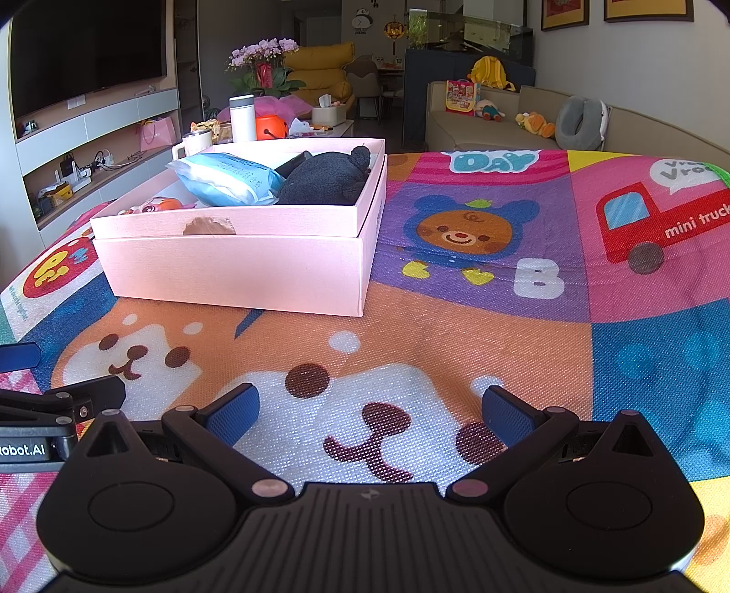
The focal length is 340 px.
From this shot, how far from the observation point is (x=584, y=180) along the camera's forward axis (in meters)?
0.263

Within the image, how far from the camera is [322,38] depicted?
4.516 meters

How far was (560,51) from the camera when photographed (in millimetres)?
1503

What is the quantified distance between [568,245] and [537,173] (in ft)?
0.465

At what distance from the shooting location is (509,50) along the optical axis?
2.004m

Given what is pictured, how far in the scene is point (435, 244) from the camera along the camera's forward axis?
265 mm

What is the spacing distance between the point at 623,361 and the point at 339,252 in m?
0.170

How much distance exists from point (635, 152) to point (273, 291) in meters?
1.297

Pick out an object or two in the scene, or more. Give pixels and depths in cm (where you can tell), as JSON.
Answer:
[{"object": "sofa", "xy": [476, 133], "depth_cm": 128.3}, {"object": "blue-white packet", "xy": [228, 176], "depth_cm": 20.8}, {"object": "small orange-white toy", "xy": [153, 205]}, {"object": "black plush toy", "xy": [329, 178], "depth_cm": 22.1}]

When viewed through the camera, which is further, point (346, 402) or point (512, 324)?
point (512, 324)

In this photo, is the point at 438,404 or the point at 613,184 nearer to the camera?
the point at 438,404

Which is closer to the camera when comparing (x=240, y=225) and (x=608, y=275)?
(x=240, y=225)

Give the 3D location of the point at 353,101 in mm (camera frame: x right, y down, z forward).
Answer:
(-125, -1452, 2081)

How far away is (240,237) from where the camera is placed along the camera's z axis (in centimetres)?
17.1

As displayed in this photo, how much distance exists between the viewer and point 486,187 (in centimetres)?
33.9

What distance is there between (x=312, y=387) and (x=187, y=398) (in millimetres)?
65

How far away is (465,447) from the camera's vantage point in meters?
0.132

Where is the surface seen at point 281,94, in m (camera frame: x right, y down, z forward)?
(-0.443, -1.057, 1.408)
